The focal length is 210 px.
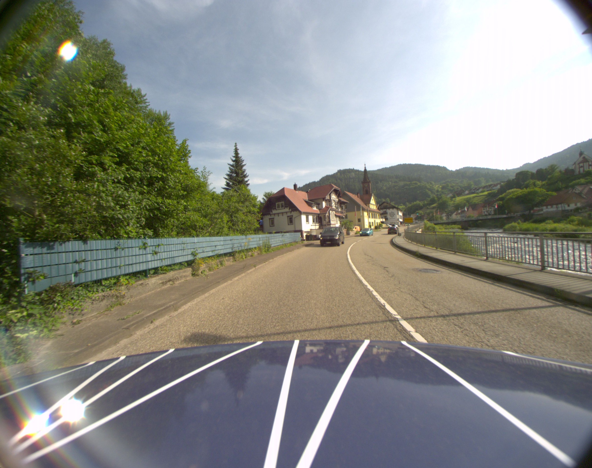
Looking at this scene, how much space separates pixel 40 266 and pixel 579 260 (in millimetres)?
11927

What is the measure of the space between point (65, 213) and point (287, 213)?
32.8 metres

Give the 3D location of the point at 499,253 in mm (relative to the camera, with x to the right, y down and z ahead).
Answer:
(7999, 692, 8204)

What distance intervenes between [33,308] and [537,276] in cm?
1188

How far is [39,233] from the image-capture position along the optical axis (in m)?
3.20

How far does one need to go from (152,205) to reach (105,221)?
186cm

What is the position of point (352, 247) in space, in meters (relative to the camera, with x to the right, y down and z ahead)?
(5.21, 1.02, 19.47)

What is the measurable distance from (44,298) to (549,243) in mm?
12140

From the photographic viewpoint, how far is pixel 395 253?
15005 mm

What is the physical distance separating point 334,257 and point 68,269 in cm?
1125

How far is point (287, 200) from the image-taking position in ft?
118

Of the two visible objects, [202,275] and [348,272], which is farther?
[348,272]

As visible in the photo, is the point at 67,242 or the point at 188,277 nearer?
the point at 67,242

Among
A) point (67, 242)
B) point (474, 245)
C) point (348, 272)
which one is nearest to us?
point (67, 242)

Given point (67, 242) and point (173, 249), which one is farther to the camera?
point (173, 249)

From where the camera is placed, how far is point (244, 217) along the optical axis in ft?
79.7

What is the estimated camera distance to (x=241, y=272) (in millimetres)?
8512

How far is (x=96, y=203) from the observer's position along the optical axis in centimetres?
436

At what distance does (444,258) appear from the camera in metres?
10.6

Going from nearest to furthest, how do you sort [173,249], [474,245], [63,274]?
[63,274], [173,249], [474,245]

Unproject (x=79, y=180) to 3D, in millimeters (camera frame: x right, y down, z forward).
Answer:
(-4808, -1222, 4588)

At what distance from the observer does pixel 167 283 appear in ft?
19.4

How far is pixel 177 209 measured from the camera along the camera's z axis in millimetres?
7090
